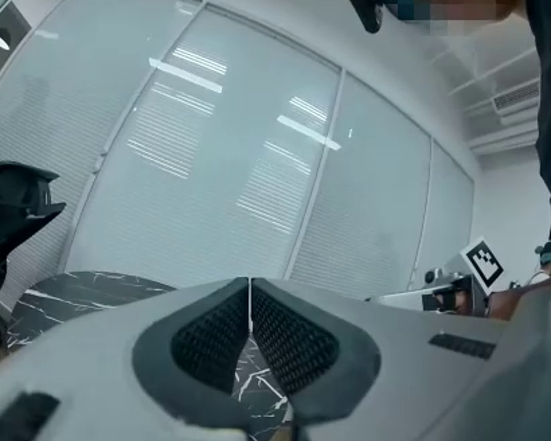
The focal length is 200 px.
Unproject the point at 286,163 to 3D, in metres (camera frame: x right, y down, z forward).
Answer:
(0.067, -0.312, 1.085)

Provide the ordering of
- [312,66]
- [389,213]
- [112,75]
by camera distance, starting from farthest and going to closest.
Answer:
[389,213] → [312,66] → [112,75]

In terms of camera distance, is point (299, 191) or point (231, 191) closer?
point (231, 191)

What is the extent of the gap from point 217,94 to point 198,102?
0.382ft

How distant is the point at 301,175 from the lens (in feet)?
3.677

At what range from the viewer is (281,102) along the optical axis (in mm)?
1059

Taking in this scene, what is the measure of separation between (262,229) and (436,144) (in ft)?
6.278

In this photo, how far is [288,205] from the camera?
1098 millimetres

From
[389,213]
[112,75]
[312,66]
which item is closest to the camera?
[112,75]

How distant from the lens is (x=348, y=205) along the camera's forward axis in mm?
1247

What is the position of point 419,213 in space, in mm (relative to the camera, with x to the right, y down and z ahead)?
(1194, -20, 1539)

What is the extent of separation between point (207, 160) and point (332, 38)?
4.633ft

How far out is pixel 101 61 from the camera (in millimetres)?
649

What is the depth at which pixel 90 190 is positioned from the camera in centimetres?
72.6

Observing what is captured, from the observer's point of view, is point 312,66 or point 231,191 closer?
point 231,191

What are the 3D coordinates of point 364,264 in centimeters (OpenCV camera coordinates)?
(58.4, 29.6, 131.7)

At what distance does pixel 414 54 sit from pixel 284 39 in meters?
1.743

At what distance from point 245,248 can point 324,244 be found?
0.465m

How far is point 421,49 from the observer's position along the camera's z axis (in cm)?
167.7

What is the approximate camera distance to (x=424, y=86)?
5.344 ft

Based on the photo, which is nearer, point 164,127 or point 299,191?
point 164,127

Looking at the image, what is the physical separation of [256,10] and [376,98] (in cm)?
114.7

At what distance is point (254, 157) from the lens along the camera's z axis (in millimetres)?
1017
